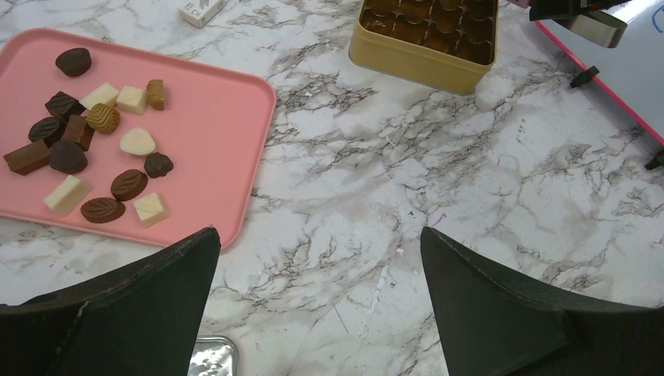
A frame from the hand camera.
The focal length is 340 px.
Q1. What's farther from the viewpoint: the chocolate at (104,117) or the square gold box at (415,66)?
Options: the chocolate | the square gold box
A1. the square gold box

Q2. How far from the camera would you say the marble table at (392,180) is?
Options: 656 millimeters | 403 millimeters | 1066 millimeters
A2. 403 millimeters

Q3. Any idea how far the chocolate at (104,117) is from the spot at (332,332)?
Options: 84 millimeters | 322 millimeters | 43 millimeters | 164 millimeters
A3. 322 millimeters

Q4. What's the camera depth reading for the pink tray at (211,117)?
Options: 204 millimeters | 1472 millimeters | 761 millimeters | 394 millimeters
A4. 394 millimeters

